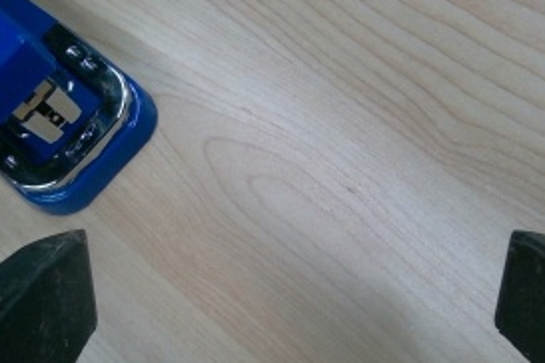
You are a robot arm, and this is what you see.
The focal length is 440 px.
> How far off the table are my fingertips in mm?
36 millimetres.
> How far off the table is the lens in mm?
148 millimetres.
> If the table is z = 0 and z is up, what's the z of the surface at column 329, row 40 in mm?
0 millimetres.
